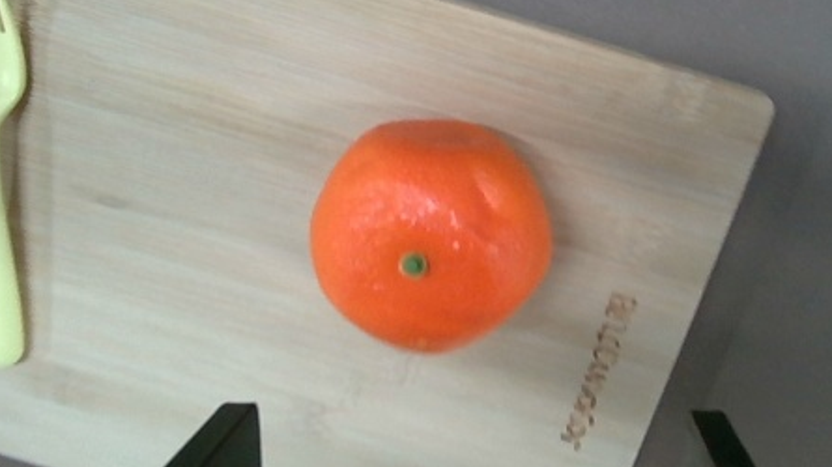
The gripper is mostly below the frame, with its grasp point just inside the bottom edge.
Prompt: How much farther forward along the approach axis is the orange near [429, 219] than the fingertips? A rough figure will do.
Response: Moving straight along its axis, the tool tip reaches the level of the orange near [429, 219] after 0.05 meters.

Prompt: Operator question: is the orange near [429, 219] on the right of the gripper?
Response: No

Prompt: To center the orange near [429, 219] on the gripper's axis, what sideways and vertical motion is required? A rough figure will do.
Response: In gripper coordinates, pointing the fingers straight at the orange near [429, 219] calls for a shift of 0.02 meters left and 0.05 meters up.

